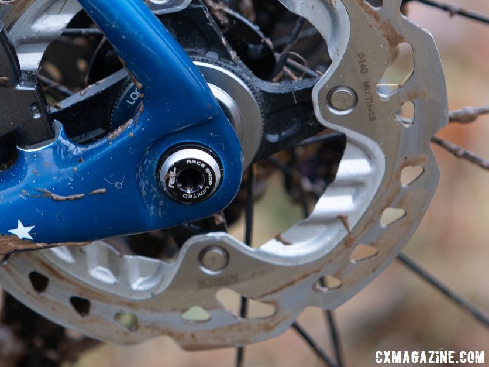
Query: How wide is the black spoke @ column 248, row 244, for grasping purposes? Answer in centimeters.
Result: 0.2 centimetres
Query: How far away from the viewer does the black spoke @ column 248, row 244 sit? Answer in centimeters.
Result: 43.0 centimetres
